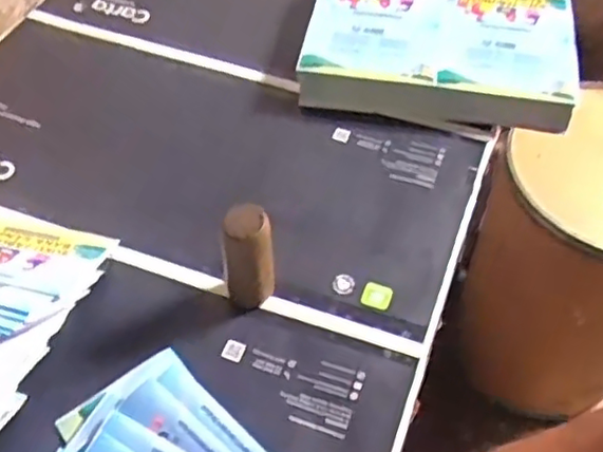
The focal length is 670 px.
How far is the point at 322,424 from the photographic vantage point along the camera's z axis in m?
0.55

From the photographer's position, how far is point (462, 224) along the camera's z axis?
673mm

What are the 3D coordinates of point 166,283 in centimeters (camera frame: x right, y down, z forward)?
(-12.5, 5.4, 63.6)

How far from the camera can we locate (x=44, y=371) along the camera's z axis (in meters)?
0.58

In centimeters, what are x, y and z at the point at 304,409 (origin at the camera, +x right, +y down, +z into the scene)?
(0.3, 15.1, 55.3)

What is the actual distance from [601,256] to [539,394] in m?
0.43

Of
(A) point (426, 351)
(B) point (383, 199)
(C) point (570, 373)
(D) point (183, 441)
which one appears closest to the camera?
(D) point (183, 441)

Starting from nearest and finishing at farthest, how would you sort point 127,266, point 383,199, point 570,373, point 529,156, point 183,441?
point 183,441, point 127,266, point 383,199, point 529,156, point 570,373

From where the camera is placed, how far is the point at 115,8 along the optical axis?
2.961 ft

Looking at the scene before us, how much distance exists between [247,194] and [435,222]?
19.8cm

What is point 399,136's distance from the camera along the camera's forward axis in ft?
2.42

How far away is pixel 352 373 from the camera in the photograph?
564mm

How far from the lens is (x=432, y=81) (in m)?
0.73

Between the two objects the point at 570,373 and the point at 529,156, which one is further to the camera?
the point at 570,373

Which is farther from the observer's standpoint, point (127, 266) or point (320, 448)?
point (127, 266)

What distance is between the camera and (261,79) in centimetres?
80.5

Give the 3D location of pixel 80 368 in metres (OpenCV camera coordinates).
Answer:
(-0.190, 0.123, 0.593)

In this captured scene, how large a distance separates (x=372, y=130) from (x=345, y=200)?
93 mm

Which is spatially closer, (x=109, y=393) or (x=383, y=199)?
(x=109, y=393)

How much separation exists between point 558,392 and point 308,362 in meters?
0.85

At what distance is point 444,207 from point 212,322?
0.27 metres

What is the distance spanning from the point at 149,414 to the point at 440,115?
0.44 m

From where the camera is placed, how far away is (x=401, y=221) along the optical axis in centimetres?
70.1
